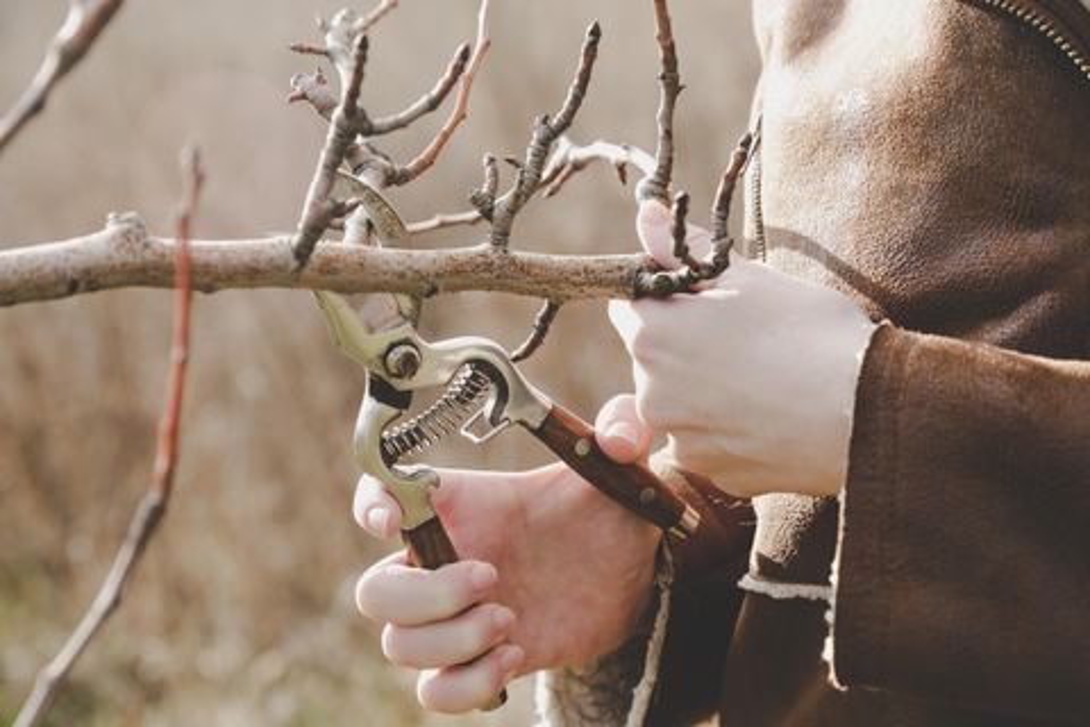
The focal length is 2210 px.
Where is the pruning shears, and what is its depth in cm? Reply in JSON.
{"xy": [459, 410], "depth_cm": 85.2}
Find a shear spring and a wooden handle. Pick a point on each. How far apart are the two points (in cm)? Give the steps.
Shear spring: at (437, 416), depth ~ 84.2 cm
Wooden handle: at (437, 557), depth ~ 87.7 cm
Gap across the image ~ 5.7 cm
Depth gap = 87.7 - 84.2 = 3.5 cm
Straight-line distance = sqrt(gap across the image**2 + depth gap**2) = sqrt(5.7**2 + 3.5**2) = 6.7 cm
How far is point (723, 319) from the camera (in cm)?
78.9
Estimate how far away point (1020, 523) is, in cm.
76.4
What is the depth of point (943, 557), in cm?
76.5
